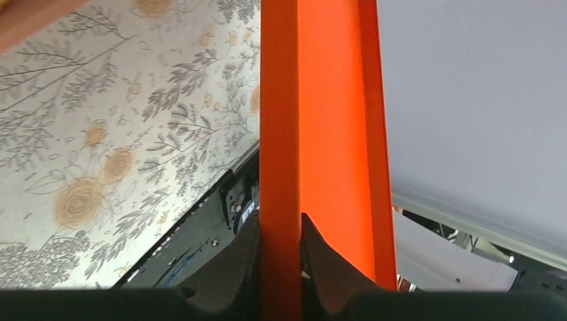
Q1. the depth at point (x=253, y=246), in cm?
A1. Maybe 10.4 cm.

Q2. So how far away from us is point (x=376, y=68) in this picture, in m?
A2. Maybe 0.325 m.

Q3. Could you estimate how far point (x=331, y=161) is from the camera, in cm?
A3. Somewhere near 19.9 cm.

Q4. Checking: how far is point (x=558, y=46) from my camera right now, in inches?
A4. Maybe 22.1 in.

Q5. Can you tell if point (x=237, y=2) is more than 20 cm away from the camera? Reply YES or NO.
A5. YES

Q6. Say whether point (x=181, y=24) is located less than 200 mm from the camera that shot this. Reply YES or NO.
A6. NO

